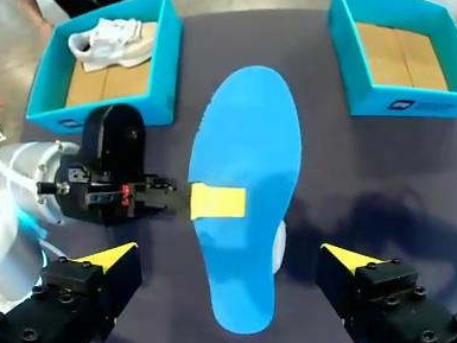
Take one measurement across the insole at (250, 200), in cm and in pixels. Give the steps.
Actual size ≈ 7.4 cm
Opposite edges: (191, 189), (287, 207)
Size in the image = √((287 − 191)² + (207 − 189)²) = 98 px
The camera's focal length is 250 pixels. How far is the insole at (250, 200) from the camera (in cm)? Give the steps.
Distance = focal length × actual size / size in the image = 250 × 7.4 / 98 = 18.9 cm
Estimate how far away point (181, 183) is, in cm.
53.4
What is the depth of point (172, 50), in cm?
54.6
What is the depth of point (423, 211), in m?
0.453
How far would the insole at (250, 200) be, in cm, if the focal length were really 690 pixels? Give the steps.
Distance = focal length × actual size / size in the image = 690 × 7.4 / 98 = 52.1 cm
